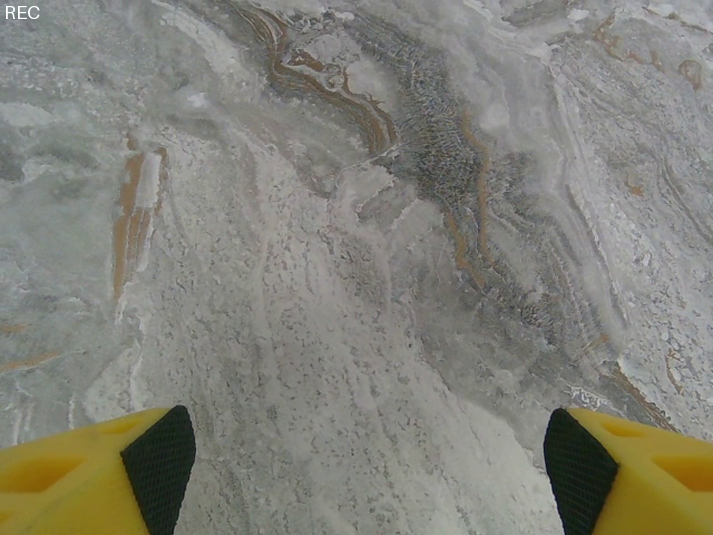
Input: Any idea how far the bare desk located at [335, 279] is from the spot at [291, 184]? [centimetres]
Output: Estimated: 3.7 centimetres.
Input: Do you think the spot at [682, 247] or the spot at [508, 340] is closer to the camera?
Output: Looks like the spot at [508, 340].
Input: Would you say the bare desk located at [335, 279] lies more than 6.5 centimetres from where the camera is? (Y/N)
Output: Y
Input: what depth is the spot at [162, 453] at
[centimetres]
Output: It's 8.1 centimetres away.
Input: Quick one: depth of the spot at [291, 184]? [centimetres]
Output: 15.4 centimetres, roughly.
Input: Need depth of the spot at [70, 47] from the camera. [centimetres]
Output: The spot at [70, 47] sits about 15.1 centimetres away.
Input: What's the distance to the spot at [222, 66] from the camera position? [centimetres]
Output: About 16.0 centimetres.
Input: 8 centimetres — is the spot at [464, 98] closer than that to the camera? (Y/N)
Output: N
